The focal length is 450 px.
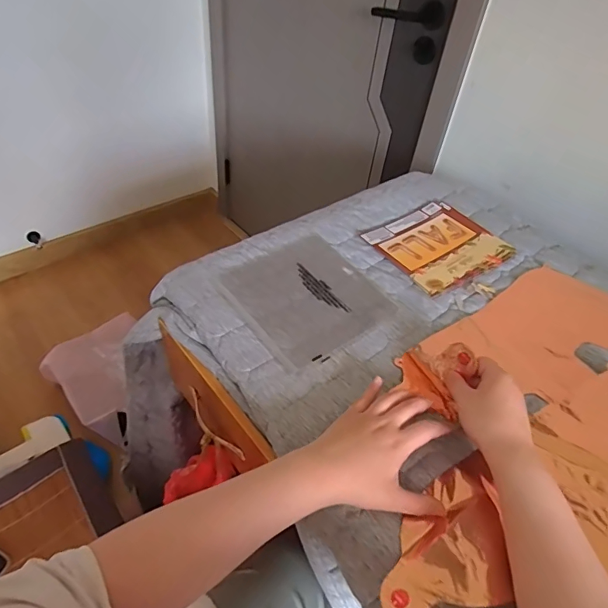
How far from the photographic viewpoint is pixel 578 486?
439 millimetres

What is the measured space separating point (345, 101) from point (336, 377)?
4.607 ft

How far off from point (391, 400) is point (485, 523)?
0.144m

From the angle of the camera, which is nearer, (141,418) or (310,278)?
(310,278)

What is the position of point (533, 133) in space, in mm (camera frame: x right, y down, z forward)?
(461, -343, 903)

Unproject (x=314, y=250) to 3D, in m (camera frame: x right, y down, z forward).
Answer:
(0.016, -0.085, 0.708)

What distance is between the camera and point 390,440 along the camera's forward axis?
1.461 feet

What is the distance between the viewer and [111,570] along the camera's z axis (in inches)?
14.75

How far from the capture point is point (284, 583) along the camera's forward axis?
0.570m

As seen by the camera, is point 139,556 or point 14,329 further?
point 14,329

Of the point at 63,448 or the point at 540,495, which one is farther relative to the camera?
the point at 63,448

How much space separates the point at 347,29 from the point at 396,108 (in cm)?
56.2

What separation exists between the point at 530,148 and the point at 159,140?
57.92 inches

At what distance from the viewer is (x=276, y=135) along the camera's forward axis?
1.781m

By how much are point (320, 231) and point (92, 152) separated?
1282 millimetres

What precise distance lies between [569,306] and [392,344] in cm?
28.9

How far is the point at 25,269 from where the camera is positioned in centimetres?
153.2

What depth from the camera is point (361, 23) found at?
57.18 inches

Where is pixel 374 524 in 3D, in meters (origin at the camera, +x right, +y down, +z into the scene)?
(0.068, 0.214, 0.436)

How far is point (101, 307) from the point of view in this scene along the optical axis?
162.0 centimetres

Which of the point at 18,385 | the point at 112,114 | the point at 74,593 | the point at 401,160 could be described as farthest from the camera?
the point at 112,114

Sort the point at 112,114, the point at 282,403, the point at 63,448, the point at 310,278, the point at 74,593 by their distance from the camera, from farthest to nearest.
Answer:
1. the point at 112,114
2. the point at 63,448
3. the point at 310,278
4. the point at 282,403
5. the point at 74,593

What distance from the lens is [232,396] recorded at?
0.558m
